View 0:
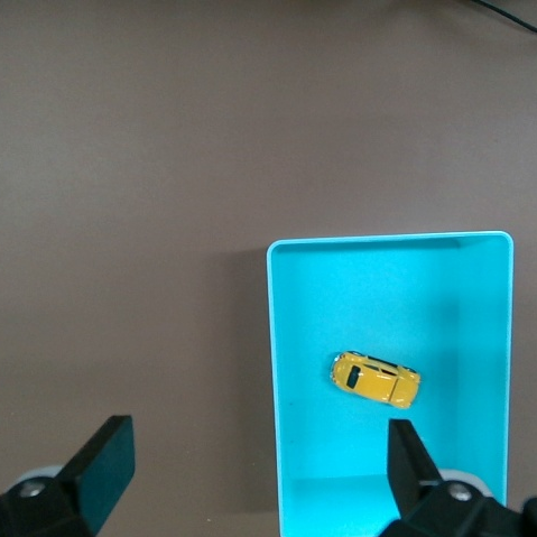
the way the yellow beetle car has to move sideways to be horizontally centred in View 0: left.
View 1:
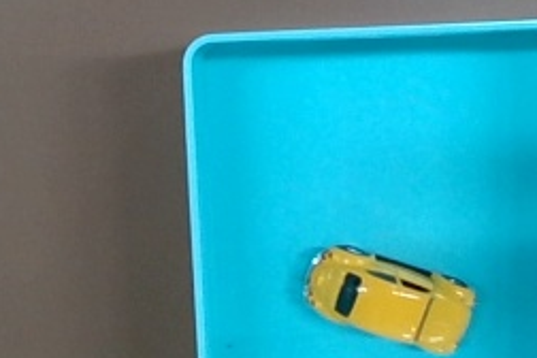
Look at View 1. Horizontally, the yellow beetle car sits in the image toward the right.
